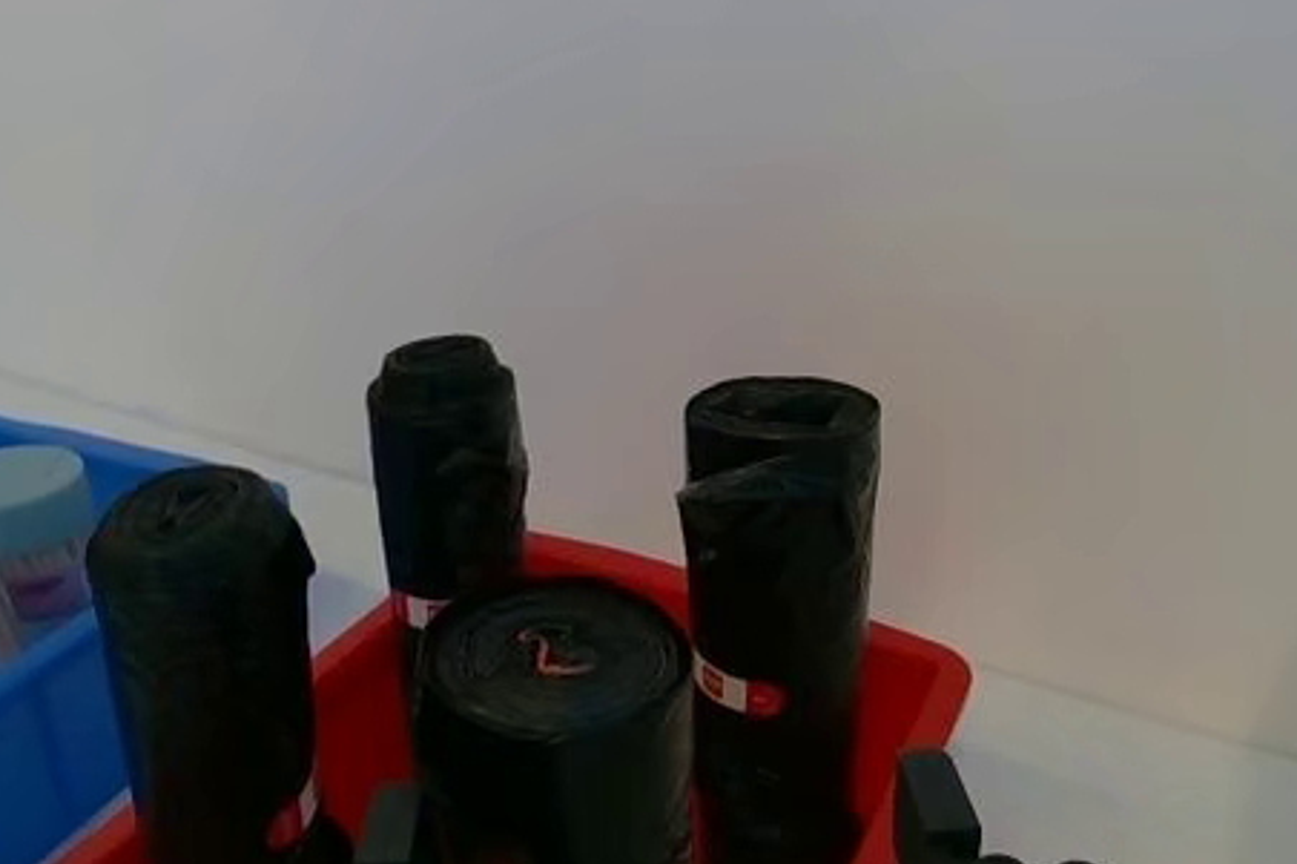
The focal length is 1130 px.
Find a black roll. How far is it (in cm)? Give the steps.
Location: (199, 561)
Endpoints: (137, 802), (314, 767)
Size in the image = sqrt((314 - 137)^2 + (802 - 767)^2) = 180 px
Actual size: about 3.6 cm
Distance = focal length * actual size / size in the image = 1130 * 3.6 / 180 = 22.6 cm
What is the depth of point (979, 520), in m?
0.425
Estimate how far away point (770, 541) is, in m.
0.263
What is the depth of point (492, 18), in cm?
43.9
